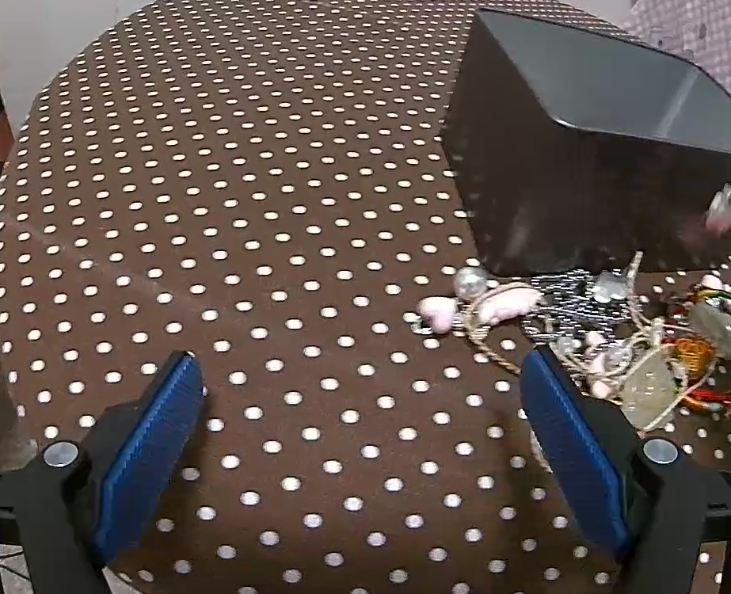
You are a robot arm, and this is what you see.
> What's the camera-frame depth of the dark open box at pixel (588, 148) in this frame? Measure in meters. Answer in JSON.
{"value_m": 0.131}
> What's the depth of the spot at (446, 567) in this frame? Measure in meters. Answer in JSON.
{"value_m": 0.115}
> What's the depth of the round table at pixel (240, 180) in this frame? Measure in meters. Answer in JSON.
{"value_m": 0.188}
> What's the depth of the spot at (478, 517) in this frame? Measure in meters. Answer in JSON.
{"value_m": 0.124}
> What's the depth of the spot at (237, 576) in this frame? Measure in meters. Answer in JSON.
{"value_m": 0.105}
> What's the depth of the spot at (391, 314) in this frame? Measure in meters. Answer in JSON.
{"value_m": 0.161}
